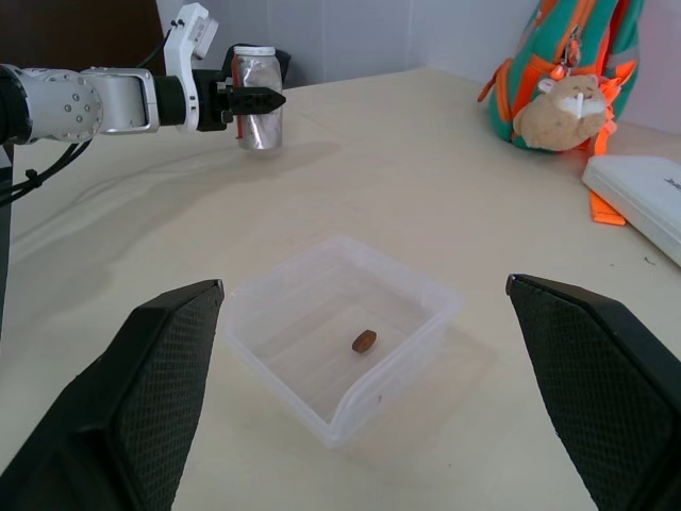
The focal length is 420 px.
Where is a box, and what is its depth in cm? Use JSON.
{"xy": [296, 318], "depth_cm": 29.4}
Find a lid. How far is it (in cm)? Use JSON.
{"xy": [239, 50], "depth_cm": 43.3}
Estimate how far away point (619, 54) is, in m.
0.56
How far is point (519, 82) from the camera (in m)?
0.55
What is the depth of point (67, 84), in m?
0.33
